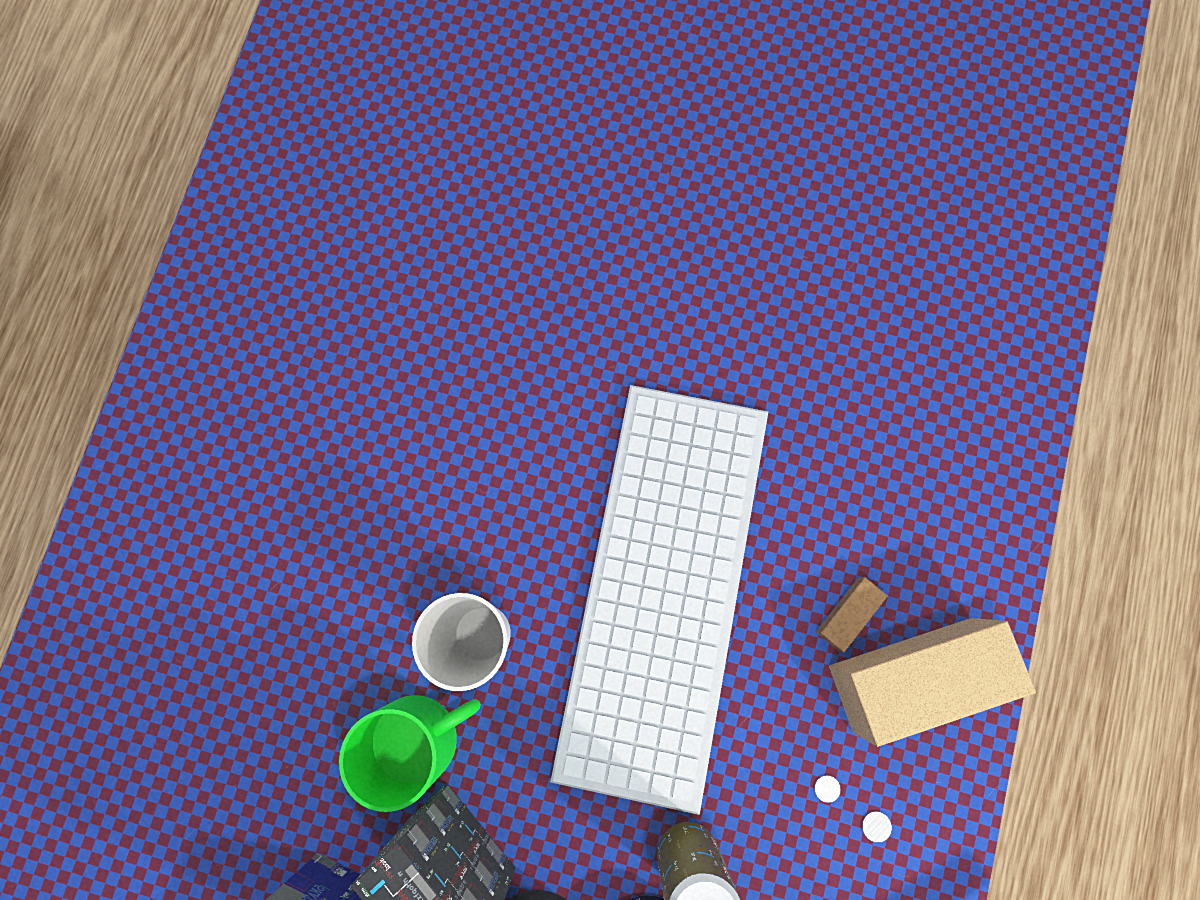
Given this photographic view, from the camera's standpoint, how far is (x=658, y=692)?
692mm

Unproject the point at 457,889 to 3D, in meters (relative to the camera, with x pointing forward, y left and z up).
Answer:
(0.559, 0.100, -0.308)

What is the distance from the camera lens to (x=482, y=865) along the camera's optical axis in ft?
2.059

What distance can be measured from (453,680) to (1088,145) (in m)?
0.787

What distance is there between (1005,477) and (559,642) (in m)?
0.437

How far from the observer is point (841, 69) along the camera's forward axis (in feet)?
2.654

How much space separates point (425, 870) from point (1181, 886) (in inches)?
57.22

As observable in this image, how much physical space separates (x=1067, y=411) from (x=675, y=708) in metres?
0.457

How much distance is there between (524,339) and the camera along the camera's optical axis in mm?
766

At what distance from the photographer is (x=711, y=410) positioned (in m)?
0.734

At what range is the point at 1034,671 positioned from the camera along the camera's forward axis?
142.3 cm

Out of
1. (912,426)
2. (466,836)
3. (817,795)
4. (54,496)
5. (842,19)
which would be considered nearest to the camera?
(466,836)

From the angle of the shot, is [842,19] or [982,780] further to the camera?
[842,19]

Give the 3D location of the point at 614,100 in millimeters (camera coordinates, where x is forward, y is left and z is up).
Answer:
(807, -15, 353)

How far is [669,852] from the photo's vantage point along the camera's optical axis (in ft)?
2.075

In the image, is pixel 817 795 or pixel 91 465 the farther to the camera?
pixel 91 465

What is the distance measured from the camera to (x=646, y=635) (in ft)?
2.298
